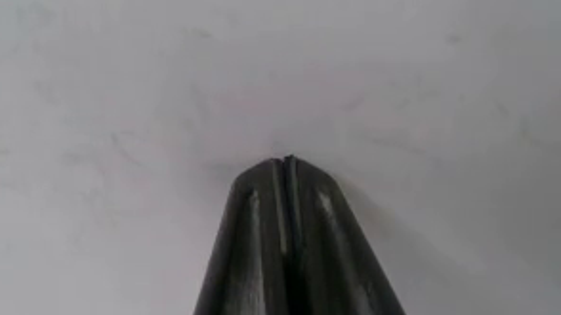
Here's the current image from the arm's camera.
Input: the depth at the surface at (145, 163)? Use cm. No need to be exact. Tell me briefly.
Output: 14cm, roughly.
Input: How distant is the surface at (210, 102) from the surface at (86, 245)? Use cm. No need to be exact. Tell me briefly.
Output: Around 7cm.
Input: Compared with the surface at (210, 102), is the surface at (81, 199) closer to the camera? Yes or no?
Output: No
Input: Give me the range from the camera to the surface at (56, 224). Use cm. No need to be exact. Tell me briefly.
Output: Maybe 17cm.
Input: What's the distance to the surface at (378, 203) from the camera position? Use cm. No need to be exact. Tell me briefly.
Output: Its depth is about 14cm.
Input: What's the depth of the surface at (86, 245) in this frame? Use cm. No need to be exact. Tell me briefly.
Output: 17cm or so.
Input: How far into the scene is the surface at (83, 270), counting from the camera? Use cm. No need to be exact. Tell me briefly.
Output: Around 19cm.
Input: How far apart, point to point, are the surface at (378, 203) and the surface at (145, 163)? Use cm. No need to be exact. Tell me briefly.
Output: About 5cm, straight-line.
